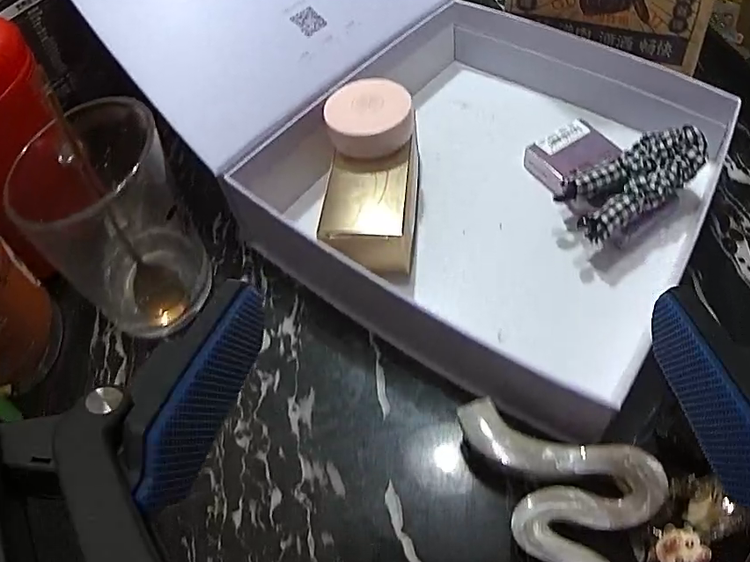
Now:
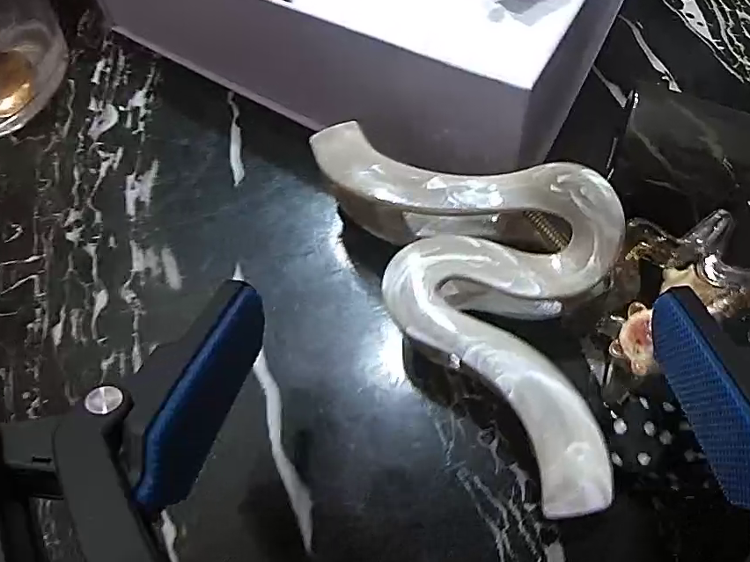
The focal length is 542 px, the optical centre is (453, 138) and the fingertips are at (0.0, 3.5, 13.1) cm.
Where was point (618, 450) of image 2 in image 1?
out of view
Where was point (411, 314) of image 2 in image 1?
[529, 540]
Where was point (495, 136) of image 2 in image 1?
[587, 422]
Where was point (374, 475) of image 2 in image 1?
out of view
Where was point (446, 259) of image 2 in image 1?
[553, 507]
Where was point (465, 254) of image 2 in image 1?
[565, 502]
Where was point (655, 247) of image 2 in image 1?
[685, 487]
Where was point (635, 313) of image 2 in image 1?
[668, 533]
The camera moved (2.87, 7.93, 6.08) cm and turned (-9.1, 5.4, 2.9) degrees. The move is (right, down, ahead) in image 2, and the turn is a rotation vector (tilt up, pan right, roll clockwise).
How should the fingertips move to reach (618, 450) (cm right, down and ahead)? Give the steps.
Same point in image 1: out of view, so can't triangulate
Estimated depth: about 12.9 cm
Right of the camera: about 4.6 cm
Down from the camera: about 8.8 cm
From the fingertips = (right, down, depth) - fingertips = (4.6, 8.8, 12.9) - (0.0, 3.5, 13.1) = (4.6, 5.3, -0.2) cm
Between the fingers? no
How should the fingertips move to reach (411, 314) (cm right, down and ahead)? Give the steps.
Same point in image 1: (529, 540)
Lens distortion: too large to triangulate
Estimated depth: about 12.1 cm
Right of the camera: about -1.0 cm
Down from the camera: about 4.1 cm
From the fingertips = (right, down, depth) - fingertips = (-1.0, 4.1, 12.1) - (0.0, 3.5, 13.1) = (-1.0, 0.6, -1.0) cm
Between the fingers? yes
